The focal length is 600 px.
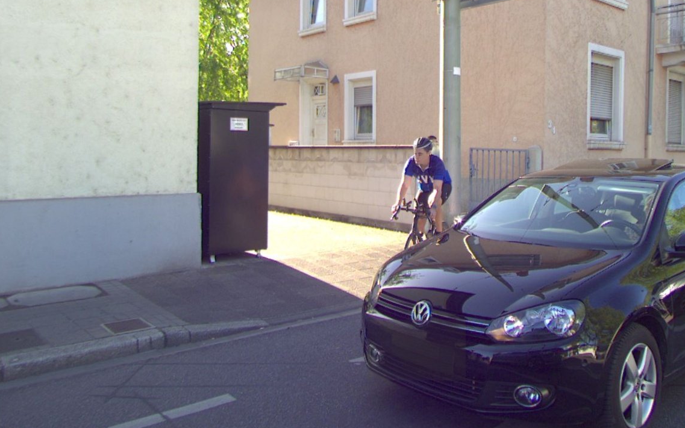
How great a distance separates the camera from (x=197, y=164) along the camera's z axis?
7.52 m

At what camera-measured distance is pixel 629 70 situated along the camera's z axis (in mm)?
14107

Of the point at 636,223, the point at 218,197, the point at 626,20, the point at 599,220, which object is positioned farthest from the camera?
the point at 626,20

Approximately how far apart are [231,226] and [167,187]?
99 cm

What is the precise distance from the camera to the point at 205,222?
296 inches

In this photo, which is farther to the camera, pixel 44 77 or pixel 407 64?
pixel 407 64

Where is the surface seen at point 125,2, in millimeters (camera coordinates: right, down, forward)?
(-2420, -2269, 6499)

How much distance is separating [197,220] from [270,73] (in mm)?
13311

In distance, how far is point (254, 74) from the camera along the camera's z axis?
20405mm

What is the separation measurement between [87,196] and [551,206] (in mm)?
4719

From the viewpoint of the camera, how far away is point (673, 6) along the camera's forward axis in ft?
49.8

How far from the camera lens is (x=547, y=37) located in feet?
38.7

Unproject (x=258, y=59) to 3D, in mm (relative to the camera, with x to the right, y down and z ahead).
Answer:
(-2893, -5079, 20143)

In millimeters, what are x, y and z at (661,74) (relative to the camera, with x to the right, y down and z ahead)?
(8279, -3476, 15192)

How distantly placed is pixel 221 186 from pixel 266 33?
529 inches

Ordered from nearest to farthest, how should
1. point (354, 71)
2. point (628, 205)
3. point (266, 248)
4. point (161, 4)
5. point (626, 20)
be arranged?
point (628, 205)
point (161, 4)
point (266, 248)
point (626, 20)
point (354, 71)

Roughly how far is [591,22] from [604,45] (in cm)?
67

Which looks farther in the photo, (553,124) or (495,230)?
(553,124)

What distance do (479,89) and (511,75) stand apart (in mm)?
851

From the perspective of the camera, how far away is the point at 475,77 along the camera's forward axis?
13.2 m

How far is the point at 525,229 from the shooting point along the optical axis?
5.30m

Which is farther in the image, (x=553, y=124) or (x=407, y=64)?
(x=407, y=64)

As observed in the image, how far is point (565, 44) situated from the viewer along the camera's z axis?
12192 mm
